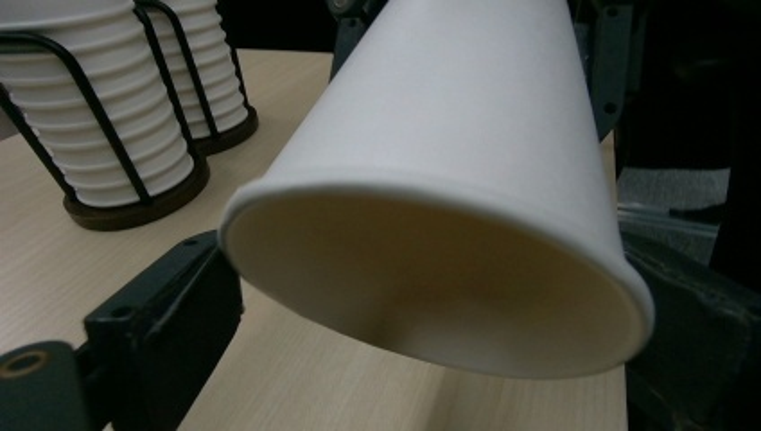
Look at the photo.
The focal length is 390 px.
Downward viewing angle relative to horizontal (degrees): 39 degrees
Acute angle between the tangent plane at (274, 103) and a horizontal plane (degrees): 0 degrees
